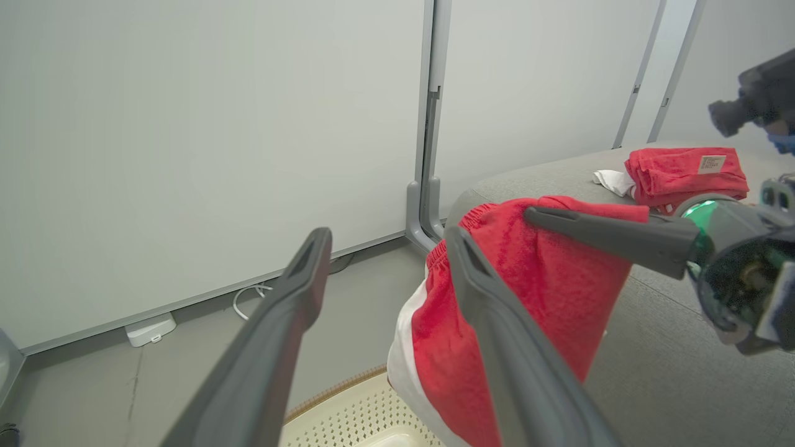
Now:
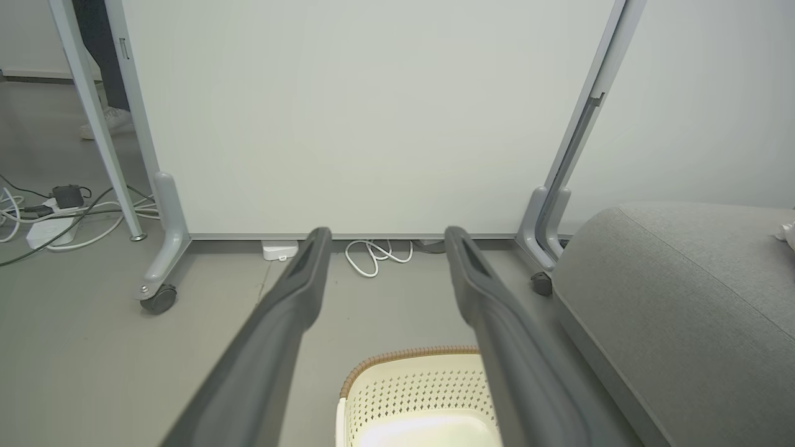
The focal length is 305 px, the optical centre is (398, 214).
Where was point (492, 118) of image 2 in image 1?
[344, 129]
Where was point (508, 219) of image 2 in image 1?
[393, 219]
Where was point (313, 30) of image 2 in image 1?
[103, 74]
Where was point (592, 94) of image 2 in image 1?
[430, 88]
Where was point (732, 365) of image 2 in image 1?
hidden
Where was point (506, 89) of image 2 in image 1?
[348, 97]
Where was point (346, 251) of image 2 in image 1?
[234, 303]
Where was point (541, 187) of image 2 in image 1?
[413, 182]
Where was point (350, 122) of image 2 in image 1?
[186, 166]
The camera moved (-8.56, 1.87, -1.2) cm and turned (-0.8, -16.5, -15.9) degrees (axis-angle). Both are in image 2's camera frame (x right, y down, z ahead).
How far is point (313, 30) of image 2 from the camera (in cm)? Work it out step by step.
Same point in image 1: (103, 74)
Lens distortion: too large to triangulate
Depth by eye: about 57.6 cm
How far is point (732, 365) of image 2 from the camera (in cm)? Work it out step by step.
Same point in image 1: hidden, so can't triangulate
Depth by eye: about 34.9 cm
